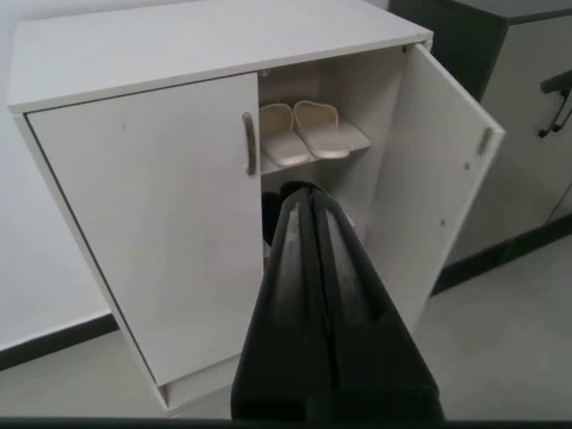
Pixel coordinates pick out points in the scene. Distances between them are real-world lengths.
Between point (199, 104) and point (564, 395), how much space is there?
1052 mm

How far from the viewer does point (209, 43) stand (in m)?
0.44

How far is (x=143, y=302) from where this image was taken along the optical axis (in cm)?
56.4

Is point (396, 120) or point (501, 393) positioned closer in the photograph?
point (396, 120)

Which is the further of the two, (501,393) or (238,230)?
(501,393)

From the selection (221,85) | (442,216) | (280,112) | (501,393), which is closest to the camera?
(221,85)

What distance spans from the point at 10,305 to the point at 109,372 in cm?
26.0

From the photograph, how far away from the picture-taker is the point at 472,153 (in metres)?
0.47

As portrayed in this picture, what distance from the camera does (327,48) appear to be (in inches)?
17.31

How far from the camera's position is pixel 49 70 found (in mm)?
385

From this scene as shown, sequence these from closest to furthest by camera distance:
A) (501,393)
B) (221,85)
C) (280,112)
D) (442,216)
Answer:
(221,85), (442,216), (280,112), (501,393)

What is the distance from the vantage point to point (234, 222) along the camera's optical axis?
1.797ft

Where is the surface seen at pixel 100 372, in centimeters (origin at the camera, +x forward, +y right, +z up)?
(89.9, -43.2, -36.8)

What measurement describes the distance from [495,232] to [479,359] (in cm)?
31.5

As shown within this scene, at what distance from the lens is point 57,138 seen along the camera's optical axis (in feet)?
1.21

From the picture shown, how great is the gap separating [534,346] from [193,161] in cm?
100.3

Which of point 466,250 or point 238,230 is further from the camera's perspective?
point 466,250

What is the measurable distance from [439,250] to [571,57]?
40.7 cm

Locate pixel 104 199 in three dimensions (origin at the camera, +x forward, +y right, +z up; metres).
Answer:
(0.431, -0.202, 0.017)

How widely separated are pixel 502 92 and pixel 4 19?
28.89 inches

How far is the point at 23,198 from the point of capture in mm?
670

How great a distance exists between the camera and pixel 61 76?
1.230 ft

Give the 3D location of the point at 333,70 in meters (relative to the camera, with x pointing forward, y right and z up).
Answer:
(0.717, 0.085, 0.261)
